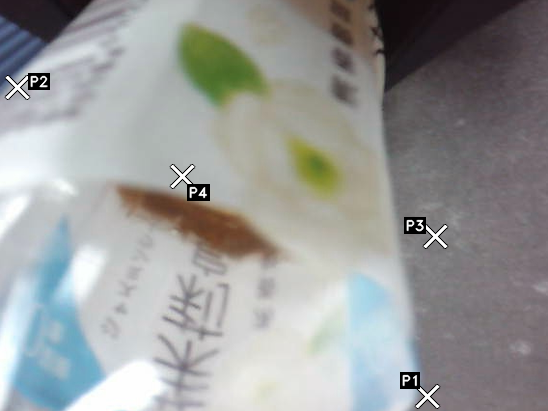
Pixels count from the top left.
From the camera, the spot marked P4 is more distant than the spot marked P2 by 0.04 m.
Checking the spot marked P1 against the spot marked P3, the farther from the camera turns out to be the spot marked P1.
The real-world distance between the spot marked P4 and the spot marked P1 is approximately 0.32 m.
